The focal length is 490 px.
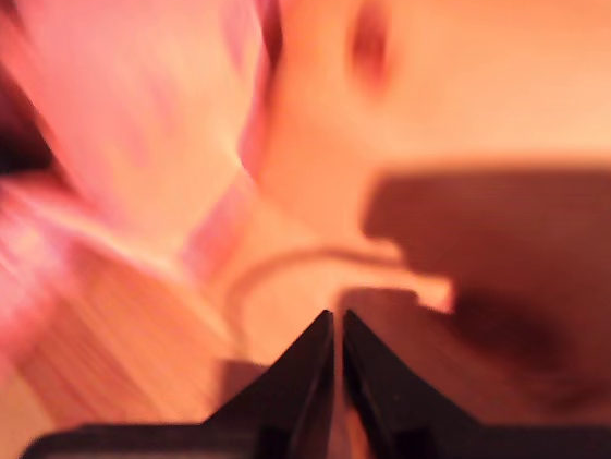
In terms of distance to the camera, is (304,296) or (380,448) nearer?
(380,448)

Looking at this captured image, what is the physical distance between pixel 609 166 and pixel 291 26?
0.432 ft

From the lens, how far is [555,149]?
0.150 m

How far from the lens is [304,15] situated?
20.3 cm

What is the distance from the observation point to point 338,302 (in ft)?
0.592

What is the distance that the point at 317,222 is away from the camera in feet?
0.619

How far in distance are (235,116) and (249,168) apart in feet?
0.083

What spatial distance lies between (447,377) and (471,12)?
0.123 metres

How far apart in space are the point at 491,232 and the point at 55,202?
7.56 inches

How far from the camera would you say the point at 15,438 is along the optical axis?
0.850 feet

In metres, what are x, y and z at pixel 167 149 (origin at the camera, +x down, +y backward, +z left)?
(-0.036, -0.229, 0.063)

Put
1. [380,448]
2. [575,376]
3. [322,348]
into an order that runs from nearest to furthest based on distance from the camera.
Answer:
[380,448] → [322,348] → [575,376]

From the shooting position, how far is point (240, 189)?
209 millimetres

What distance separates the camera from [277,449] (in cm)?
6.5

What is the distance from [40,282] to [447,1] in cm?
23.1

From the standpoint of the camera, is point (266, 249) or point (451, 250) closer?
point (451, 250)

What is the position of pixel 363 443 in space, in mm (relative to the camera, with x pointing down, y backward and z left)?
(41, -96, -11)

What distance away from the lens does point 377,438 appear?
82mm

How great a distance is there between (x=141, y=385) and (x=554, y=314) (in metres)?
0.170

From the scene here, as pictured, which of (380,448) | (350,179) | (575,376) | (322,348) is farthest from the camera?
(350,179)

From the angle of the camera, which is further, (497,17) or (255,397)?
(497,17)

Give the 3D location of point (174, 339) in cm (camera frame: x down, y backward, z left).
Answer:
(4.7, -21.6, 5.6)

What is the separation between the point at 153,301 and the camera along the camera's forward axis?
0.739 ft
